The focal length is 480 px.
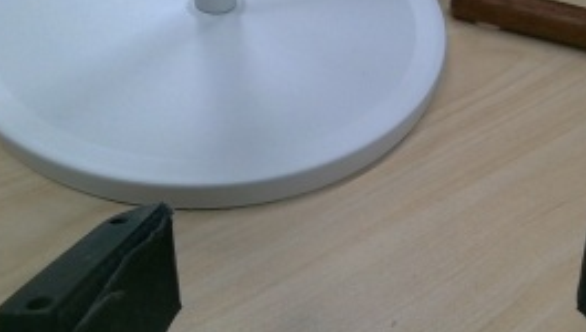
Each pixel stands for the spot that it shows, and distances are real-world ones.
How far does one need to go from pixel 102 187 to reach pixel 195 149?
3.3 centimetres

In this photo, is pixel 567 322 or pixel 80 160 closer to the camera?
pixel 567 322

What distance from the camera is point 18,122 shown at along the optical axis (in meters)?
0.176

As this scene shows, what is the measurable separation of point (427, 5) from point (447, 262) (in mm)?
132

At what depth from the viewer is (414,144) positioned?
19.0 centimetres

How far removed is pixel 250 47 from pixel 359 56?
1.80 inches

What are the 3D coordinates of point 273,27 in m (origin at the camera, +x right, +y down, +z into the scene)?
(-0.008, -0.060, 0.215)

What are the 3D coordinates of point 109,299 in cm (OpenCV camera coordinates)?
(-2.7, 2.0, 7.1)

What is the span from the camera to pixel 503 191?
177mm

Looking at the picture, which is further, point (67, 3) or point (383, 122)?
point (67, 3)

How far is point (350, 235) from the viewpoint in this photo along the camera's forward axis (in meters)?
0.164

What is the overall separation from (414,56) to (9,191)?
0.164 metres

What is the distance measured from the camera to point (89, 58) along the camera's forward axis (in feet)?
0.651

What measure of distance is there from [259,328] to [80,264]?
0.081 metres

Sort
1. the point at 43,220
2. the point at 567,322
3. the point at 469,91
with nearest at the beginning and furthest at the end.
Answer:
the point at 567,322
the point at 43,220
the point at 469,91

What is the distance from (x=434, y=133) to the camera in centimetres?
19.4

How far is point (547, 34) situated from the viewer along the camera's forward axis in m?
0.230

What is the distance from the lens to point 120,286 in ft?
0.244

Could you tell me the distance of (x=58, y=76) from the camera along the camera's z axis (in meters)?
0.192

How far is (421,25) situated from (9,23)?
0.575 ft

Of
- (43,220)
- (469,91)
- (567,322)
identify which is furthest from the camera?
(469,91)

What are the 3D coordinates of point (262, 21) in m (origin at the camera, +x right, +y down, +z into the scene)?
(-0.013, -0.064, 0.218)

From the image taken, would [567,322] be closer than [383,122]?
Yes
